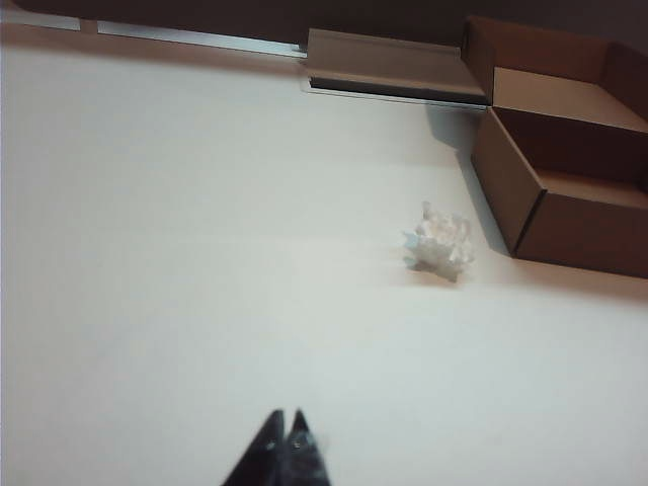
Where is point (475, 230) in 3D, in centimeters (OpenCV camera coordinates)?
(12.4, -1.2, 40.0)

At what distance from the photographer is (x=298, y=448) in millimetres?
84

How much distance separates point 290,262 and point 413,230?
0.12m

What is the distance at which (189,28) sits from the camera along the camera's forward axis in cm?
68.6

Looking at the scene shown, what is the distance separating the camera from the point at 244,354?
0.26m

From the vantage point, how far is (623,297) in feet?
1.16

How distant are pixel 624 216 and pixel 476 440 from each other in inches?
8.57

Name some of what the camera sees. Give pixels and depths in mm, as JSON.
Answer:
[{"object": "paper box", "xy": [568, 152], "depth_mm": 510}]

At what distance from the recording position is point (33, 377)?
229 mm

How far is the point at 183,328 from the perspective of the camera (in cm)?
26.7

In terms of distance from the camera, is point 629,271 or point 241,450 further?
point 629,271

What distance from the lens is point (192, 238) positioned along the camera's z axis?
0.33 metres

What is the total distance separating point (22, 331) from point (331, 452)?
177 millimetres

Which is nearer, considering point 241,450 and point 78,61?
point 241,450

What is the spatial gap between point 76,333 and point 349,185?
0.846 ft

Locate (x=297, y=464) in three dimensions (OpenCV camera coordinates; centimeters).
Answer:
(-0.6, 3.8, 8.0)

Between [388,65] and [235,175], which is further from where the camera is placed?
[388,65]

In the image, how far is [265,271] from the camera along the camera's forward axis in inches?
12.46
